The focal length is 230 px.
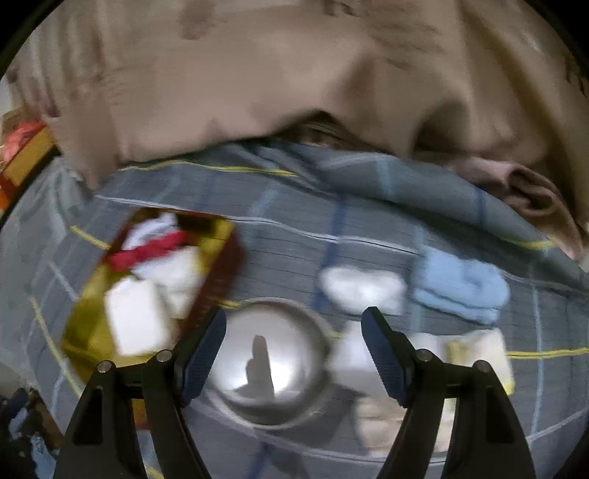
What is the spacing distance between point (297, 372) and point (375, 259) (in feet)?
0.478

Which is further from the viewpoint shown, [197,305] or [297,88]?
[297,88]

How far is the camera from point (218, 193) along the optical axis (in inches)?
12.72

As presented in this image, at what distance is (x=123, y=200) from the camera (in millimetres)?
374

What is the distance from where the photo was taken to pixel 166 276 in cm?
20.0

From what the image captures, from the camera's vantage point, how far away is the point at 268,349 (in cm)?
15.5

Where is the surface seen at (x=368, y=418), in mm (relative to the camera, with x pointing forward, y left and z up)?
(134, -59, -130)

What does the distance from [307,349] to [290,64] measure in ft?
1.061

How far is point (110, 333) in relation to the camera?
8.22 inches

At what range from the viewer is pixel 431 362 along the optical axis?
6.5 cm

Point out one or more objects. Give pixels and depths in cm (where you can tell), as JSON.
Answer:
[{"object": "steel bowl", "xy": [269, 361], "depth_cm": 15.1}, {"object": "tin", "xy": [85, 324]}]

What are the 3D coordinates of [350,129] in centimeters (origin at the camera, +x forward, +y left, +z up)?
(26.0, -7.5, 15.7)

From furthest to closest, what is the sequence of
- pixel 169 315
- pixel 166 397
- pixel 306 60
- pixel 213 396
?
pixel 306 60
pixel 169 315
pixel 213 396
pixel 166 397

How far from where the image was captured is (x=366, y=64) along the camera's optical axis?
19.6cm

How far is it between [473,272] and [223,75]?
40.8 centimetres

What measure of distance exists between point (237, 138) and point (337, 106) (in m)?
0.165

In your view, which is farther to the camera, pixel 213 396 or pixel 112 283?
pixel 112 283

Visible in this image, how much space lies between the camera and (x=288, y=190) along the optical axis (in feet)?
1.018
